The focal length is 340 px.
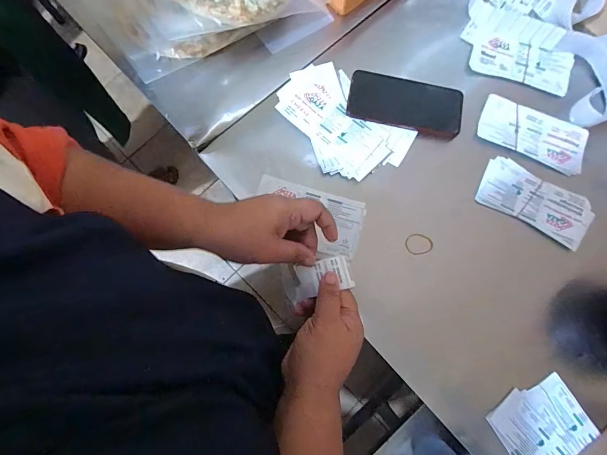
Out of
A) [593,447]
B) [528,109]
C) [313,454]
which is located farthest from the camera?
[528,109]

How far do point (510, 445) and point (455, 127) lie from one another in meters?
0.421

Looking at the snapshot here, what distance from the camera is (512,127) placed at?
1.615ft

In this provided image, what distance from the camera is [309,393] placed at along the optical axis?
11.38 inches

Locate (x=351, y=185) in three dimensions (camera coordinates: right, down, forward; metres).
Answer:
(0.067, -0.059, 0.472)

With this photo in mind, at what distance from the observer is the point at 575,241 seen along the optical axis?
45.8 centimetres

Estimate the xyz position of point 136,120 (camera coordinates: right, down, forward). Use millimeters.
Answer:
(-643, -412, 1293)

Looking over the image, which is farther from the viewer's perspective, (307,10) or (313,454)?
(307,10)

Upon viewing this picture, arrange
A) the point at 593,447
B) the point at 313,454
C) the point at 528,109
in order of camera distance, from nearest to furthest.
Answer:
the point at 313,454, the point at 593,447, the point at 528,109

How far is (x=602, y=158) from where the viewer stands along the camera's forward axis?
20.55 inches

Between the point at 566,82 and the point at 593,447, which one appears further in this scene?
the point at 566,82

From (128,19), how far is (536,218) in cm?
65.6

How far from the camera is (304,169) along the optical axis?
1.564ft

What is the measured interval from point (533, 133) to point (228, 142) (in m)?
0.449

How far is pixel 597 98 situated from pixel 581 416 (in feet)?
1.427

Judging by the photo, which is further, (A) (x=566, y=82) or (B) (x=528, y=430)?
(A) (x=566, y=82)

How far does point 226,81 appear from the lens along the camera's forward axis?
52.3cm

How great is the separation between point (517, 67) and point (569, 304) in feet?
1.169

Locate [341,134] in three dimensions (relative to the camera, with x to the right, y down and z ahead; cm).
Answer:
(5.4, -13.3, 48.4)

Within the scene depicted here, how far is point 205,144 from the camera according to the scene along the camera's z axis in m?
0.491

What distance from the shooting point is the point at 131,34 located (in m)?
0.497

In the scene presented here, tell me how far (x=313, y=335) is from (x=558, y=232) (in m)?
0.388

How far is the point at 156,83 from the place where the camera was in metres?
0.496
